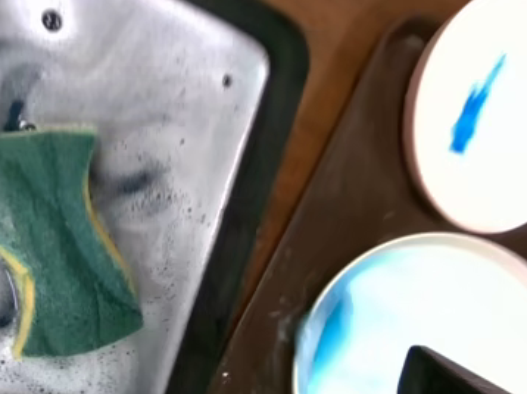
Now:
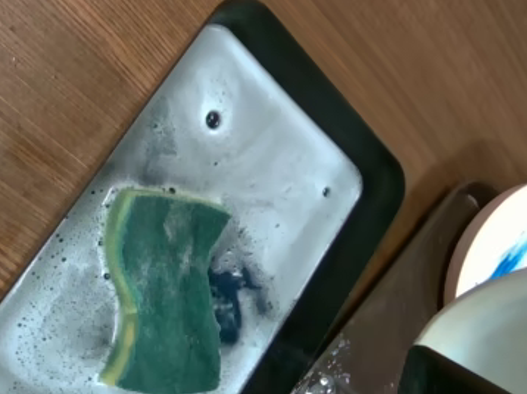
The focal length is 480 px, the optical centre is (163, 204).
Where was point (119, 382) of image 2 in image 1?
[24, 352]
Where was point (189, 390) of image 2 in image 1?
[109, 338]
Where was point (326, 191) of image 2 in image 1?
[226, 80]
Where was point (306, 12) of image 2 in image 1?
out of view
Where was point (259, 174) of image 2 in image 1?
[135, 80]
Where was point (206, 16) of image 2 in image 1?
out of view
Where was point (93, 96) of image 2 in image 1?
out of view
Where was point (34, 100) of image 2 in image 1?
out of view
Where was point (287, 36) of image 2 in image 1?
out of view
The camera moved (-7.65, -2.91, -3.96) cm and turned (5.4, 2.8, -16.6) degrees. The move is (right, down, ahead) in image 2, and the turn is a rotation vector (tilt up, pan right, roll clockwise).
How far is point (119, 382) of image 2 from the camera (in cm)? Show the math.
In image 1: (24, 352)
Lens distortion: small
With the camera's turn undone = (24, 352) rotated by (-5.4, -2.8, 16.6) degrees = (-51, 353)
Disparity in x = -51 − 119 = -170 px
Pixels from centre = -51 − 163 = -214 px
Depth = (focal length × move right − pixels from centre × move ahead) ÷ disparity = (480 × (-7.65) − (-214) × (-3.96)) ÷ (-170) = (-3672 − 847.44) ÷ (-170) = -4519.44 ÷ (-170) = 26.6 cm
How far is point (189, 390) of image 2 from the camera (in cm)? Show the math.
In image 1: (109, 338)
Lens distortion: small
With the camera's turn undone = (109, 338) rotated by (-5.4, -2.8, 16.6) degrees = (39, 363)
Disparity in x = 39 − 189 = -150 px
Pixels from centre = 39 − 163 = -124 px
Depth = (focal length × move right − pixels from centre × move ahead) ÷ disparity = (480 × (-7.65) − (-124) × (-3.96)) ÷ (-150) = (-3672 − 491.04) ÷ (-150) = -4163.04 ÷ (-150) = 27.8 cm
